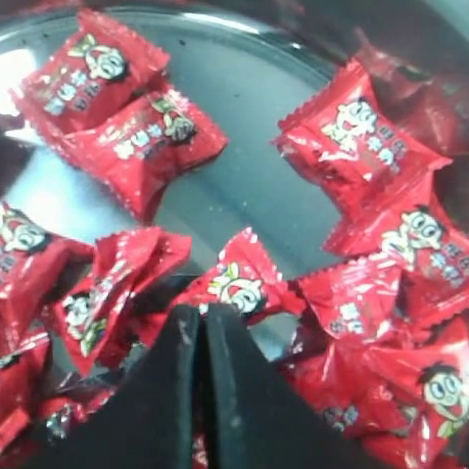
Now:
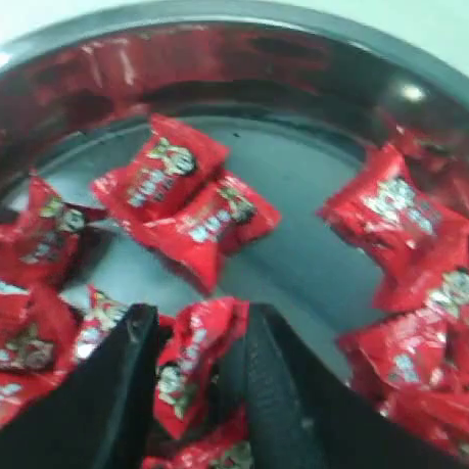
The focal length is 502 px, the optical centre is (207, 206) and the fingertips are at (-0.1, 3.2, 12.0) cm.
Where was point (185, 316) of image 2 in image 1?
[107, 246]
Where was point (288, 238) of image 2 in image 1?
[234, 164]
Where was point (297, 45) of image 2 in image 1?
out of view
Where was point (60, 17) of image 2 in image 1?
out of view
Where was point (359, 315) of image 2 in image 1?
[306, 255]
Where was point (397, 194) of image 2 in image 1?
[358, 119]
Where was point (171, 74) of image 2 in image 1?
out of view
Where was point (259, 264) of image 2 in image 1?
[199, 190]
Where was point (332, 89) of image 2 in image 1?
out of view
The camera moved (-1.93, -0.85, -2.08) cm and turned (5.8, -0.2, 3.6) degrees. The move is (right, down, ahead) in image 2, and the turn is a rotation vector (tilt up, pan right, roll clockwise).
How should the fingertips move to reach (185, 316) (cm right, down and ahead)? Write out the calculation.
Same point in image 1: (107, 246)
Lens distortion: small
Without the rotation = (107, 246) rotated by (-5.8, 0.2, -3.6) degrees = (112, 304)
Shift in x = 112 - 185 = -73 px
Pixels from centre = 112 - 207 = -95 px
Depth = (focal length × move right - pixels from centre × move ahead) / shift = (502 × (-1.93) - (-95) × (-2.08)) / (-73) = (-968.86 - 197.6) / (-73) = -1166.46 / (-73) = 16.0 cm
Right of the camera = (x - centre x) × depth / focal length = (185 - 207) × 16.0 / 502 = -0.7 cm
Down from the camera = (y - centre y) × depth / focal length = (316 - 206) × 16.0 / 502 = 3.5 cm
From the fingertips = (right, down, depth) - fingertips = (-0.7, 3.5, 16.0) - (-0.1, 3.2, 12.0) = (-0.6, 0.3, 4.0) cm
Between the fingers? no
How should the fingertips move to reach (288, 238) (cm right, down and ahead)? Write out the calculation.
Same point in image 1: (234, 164)
Lens distortion: small
Without the rotation = (234, 164) rotated by (-5.8, 0.2, -3.6) degrees = (235, 213)
Shift in x = 235 - 288 = -53 px
Pixels from centre = 235 - 207 = 28 px
Depth = (focal length × move right - pixels from centre × move ahead) / shift = (502 × (-1.93) - 28 × (-2.08)) / (-53) = (-968.86 - (-58.24)) / (-53) = -910.62 / (-53) = 17.2 cm
Right of the camera = (x - centre x) × depth / focal length = (288 - 207) × 17.2 / 502 = 2.8 cm
Down from the camera = (y - centre y) × depth / focal length = (238 - 206) × 17.2 / 502 = 1.1 cm
From the fingertips = (right, down, depth) - fingertips = (2.8, 1.1, 17.2) - (-0.1, 3.2, 12.0) = (2.9, -2.1, 5.2) cm
Between the fingers? no
